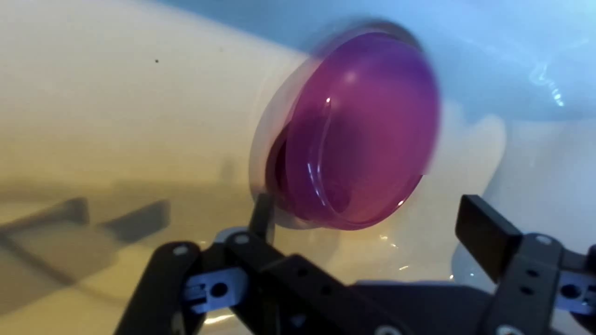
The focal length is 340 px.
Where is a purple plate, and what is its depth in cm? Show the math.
Position in the image: (372, 120)
Edge pixels: (317, 223), (406, 43)
Size in the image = sqrt((406 - 317)^2 + (223 - 43)^2) = 201 px
True size ≈ 17.3 cm
Distance from the camera = focal length * true size / size in the image = 340 * 17.3 / 201 = 29.3 cm
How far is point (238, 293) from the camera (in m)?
0.12
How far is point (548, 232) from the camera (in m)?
0.48
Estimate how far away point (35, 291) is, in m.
0.24
